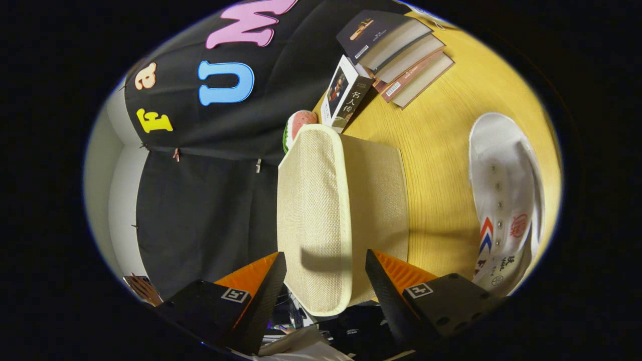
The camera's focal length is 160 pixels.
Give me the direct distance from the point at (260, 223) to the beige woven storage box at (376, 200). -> 98.6 cm
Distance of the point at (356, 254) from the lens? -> 16.9 cm
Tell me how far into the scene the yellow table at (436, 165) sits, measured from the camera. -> 20.2 cm
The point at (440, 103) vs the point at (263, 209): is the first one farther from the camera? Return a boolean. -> false
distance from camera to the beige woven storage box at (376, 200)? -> 20.4 cm
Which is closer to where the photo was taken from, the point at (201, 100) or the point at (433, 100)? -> the point at (433, 100)
